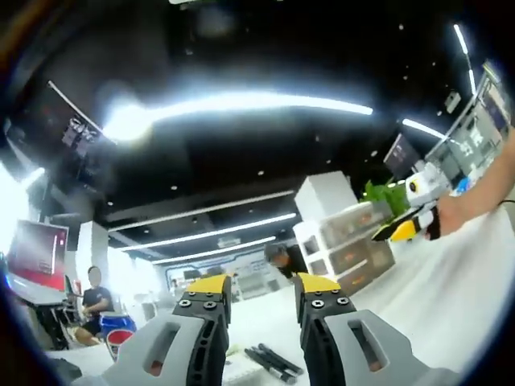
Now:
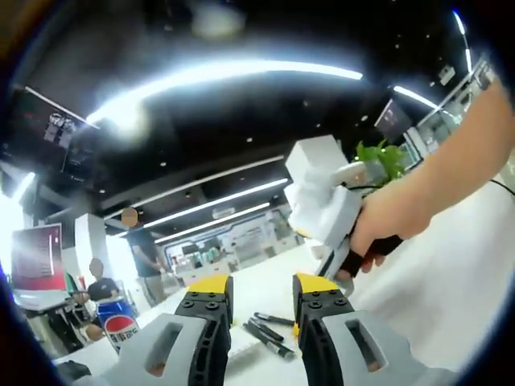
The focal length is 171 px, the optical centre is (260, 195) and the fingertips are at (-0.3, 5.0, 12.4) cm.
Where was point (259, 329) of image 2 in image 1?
[261, 357]
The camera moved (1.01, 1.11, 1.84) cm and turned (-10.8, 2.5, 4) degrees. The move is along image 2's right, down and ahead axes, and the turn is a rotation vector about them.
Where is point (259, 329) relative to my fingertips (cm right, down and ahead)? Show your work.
In image 1: (261, 357)
Lens distortion: too large to triangulate
Depth ≈ 19.6 cm
Right of the camera ≈ -0.2 cm
Down from the camera ≈ 19.7 cm
Offset = (right, down, depth) − fingertips = (-0.2, 19.7, 19.6) − (-0.3, 5.0, 12.4) = (0.1, 14.7, 7.2) cm
Between the fingers? no
